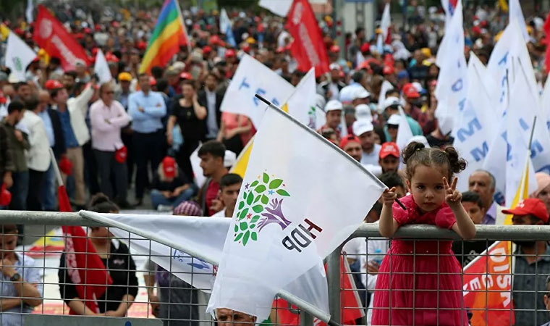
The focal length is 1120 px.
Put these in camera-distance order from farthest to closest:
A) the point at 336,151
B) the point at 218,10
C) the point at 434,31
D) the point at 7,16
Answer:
the point at 218,10, the point at 7,16, the point at 434,31, the point at 336,151

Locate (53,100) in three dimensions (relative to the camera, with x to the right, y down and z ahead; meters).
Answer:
(-2.97, -0.84, 15.09)

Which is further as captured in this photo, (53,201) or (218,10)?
(218,10)

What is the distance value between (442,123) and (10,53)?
9411 mm

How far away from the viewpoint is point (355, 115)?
1342 cm

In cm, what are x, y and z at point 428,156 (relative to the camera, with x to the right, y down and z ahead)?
(64, -3, 468)

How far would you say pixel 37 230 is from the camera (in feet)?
40.2

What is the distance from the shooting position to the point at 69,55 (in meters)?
19.7

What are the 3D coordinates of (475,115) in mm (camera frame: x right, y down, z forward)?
(1839, -436, 10328)

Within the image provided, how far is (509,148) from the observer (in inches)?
357

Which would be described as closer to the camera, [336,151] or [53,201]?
[336,151]

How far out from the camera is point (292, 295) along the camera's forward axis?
13.9 ft

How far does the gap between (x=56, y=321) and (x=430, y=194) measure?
1.66 m

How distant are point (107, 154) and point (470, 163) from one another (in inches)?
268

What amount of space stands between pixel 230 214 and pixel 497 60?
5.42 m

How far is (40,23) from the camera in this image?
1966 cm

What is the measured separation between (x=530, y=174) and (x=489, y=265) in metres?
2.59

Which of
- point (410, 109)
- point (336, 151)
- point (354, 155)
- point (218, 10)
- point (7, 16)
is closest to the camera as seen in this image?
point (336, 151)

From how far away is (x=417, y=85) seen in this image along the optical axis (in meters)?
17.5

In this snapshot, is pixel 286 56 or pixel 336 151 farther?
pixel 286 56

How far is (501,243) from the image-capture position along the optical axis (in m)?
5.50

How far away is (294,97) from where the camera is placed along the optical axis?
10312mm

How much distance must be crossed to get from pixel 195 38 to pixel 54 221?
31687 mm
